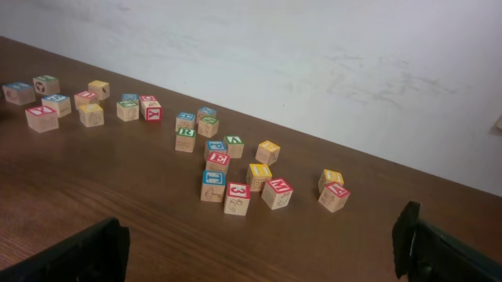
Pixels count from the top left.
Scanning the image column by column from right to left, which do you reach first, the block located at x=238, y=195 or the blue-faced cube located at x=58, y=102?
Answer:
the block
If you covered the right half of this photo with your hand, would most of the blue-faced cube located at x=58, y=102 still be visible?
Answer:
yes
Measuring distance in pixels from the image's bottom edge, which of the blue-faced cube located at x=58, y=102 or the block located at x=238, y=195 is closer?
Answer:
the block
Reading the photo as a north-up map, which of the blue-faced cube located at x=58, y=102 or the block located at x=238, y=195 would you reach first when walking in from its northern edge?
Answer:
the blue-faced cube
